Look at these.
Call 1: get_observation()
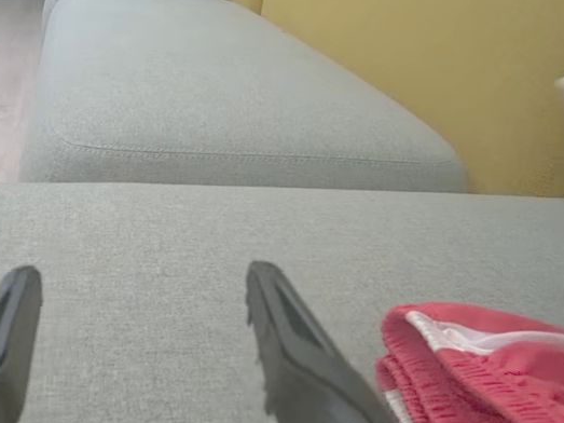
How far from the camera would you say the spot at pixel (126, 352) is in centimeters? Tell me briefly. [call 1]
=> Maybe 24.4 cm.
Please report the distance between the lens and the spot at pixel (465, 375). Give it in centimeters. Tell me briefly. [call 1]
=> About 20.9 cm from the camera.
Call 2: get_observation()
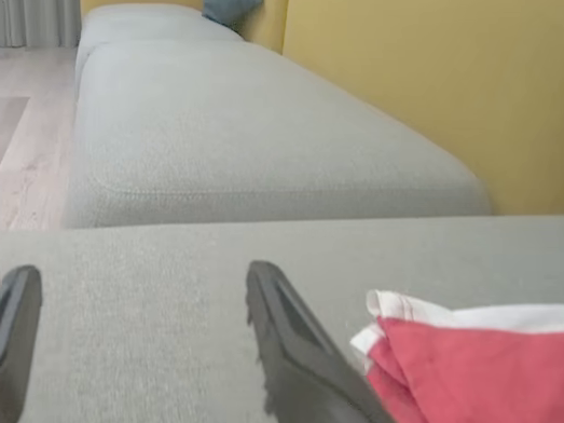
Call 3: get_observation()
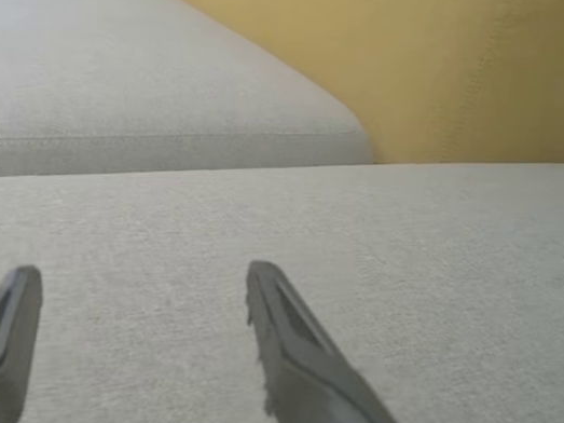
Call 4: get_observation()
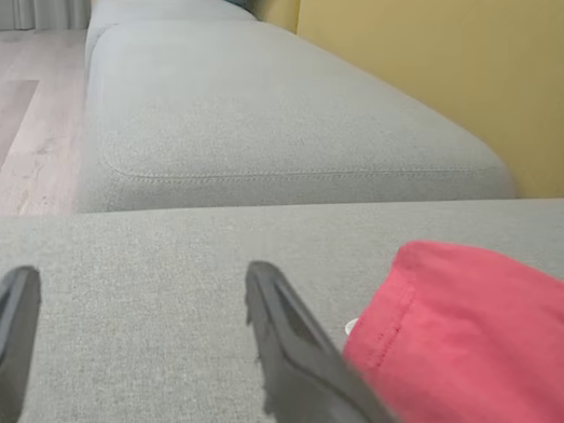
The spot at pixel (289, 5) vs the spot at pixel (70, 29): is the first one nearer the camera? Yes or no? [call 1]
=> No.
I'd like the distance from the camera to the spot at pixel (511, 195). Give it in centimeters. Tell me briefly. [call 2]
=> About 82.8 cm.
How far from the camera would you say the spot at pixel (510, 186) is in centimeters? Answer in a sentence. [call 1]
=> The depth is 76.6 cm.
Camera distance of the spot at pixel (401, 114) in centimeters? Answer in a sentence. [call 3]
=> It's 74.1 cm away.
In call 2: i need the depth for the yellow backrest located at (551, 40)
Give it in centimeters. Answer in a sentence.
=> That's 77.2 cm.
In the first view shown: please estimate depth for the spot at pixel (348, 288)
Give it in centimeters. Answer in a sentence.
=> The spot at pixel (348, 288) sits about 33.1 cm away.
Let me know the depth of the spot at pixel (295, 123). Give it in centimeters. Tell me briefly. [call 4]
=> Depth: 75.2 cm.
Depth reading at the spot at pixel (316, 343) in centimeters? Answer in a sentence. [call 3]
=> It's about 8.6 cm away.
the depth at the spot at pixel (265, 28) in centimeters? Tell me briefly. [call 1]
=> Around 122.3 cm.
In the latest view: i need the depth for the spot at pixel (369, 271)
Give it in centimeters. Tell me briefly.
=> Roughly 39.5 cm.
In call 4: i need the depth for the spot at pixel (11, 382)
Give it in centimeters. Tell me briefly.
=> Roughly 7.4 cm.
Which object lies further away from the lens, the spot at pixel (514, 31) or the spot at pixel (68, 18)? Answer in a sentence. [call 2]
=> The spot at pixel (68, 18) is further.
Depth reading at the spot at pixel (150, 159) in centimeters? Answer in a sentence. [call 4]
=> I'd say 64.4 cm.
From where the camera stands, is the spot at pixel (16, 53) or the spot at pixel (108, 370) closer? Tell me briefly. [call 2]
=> Going with the spot at pixel (108, 370).
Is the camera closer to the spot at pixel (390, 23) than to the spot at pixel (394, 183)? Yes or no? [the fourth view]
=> No.
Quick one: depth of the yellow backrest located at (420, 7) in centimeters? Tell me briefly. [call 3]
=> Looks like 71.1 cm.
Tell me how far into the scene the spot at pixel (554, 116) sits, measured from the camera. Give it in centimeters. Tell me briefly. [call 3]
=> Estimated at 73.5 cm.
